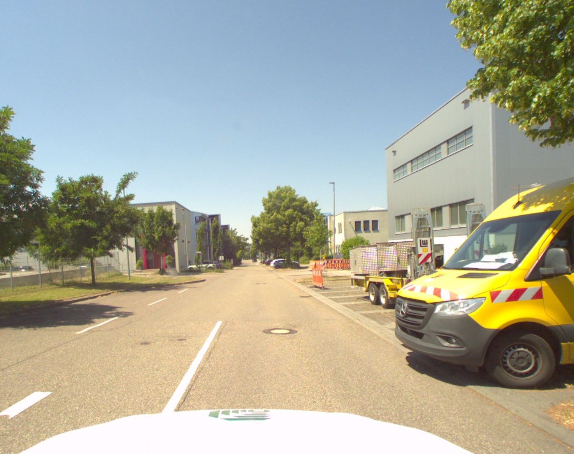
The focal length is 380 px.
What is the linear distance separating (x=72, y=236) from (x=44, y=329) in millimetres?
13763

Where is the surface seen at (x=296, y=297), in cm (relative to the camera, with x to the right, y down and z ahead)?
(32, 310, 1684)

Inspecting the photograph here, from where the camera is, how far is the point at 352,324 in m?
9.55

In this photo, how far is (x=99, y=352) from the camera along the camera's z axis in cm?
624

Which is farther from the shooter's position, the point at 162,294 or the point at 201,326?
the point at 162,294

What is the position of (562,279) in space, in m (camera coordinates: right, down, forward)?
(3.20, 0.64, 4.93)

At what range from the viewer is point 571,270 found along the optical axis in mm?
4899

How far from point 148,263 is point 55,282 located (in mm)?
29542

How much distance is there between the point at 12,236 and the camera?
9.75 metres

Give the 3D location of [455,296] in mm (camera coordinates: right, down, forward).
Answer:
(2278, 961, 5527)

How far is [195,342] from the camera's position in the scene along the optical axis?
718 centimetres

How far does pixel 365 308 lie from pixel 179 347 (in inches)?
274

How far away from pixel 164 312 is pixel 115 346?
515cm

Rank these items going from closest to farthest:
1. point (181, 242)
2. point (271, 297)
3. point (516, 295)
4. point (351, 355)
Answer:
point (516, 295) < point (351, 355) < point (271, 297) < point (181, 242)

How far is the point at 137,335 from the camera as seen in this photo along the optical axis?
801cm

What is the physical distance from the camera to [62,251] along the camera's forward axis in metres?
19.3

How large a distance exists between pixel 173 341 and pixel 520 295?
19.2ft

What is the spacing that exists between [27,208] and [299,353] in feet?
36.0

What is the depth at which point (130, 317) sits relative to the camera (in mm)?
10529

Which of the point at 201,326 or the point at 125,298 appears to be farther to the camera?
the point at 125,298

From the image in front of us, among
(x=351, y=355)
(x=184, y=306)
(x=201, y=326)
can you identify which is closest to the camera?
(x=351, y=355)

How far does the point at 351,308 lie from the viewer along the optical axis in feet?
40.4

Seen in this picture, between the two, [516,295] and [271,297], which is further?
[271,297]
